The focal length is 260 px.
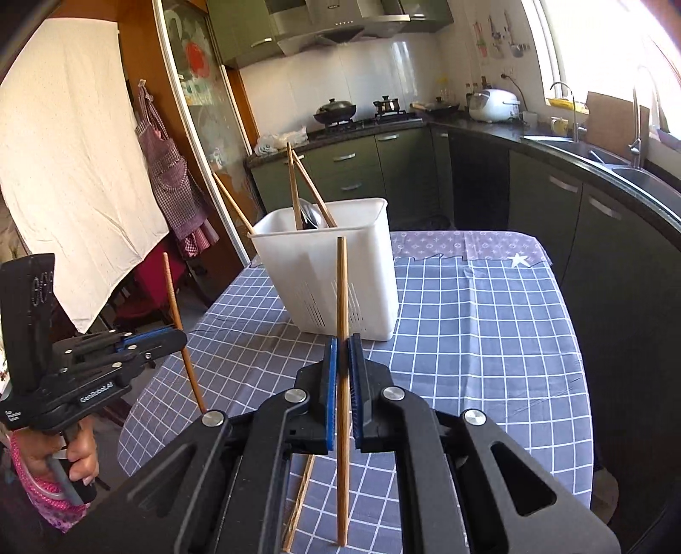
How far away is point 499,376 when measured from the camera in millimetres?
226

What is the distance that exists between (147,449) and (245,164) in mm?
1780

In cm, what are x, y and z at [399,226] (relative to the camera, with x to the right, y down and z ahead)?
(46.0, -41.1, 192.0)

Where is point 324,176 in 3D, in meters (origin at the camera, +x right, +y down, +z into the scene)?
(-0.098, -0.714, 1.686)

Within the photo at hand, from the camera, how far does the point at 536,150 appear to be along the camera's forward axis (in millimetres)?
603

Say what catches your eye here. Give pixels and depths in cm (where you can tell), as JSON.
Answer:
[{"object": "holder", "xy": [366, 264], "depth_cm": 23.6}, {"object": "tablecloth", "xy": [468, 333], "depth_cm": 27.9}, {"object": "light chopstick", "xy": [341, 298]}]

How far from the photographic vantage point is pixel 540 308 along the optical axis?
0.890 ft

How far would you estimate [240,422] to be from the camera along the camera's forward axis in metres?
0.070

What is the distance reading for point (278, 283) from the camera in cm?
29.8

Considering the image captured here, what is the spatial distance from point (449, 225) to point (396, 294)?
170.7 centimetres

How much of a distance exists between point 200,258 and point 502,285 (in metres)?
1.537

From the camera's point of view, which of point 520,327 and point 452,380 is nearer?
point 452,380

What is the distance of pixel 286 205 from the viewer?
1801mm

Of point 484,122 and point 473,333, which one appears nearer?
point 473,333

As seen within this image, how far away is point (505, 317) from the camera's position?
282 millimetres

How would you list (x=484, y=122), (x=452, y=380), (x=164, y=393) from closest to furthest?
(x=452, y=380), (x=164, y=393), (x=484, y=122)

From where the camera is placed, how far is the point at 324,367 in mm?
97

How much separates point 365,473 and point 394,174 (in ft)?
5.880
